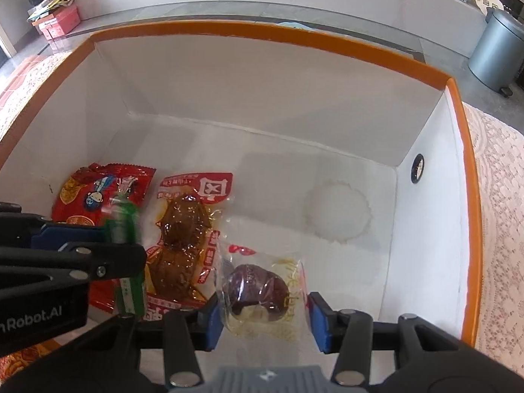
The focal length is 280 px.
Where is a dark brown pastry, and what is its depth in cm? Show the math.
Location: (250, 286)
Endpoints: (226, 287), (288, 296)
Apparent span = √((288 − 226)² + (296 − 287)²) = 63 px
True span ≈ 3.0 cm
Depth = focal length × true span / apparent span = 280 × 3.0 / 63 = 13.3 cm
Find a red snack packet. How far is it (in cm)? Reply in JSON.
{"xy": [89, 189], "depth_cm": 20.3}
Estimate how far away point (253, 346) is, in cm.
18.8
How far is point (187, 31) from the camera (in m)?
0.16
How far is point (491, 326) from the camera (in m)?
0.19
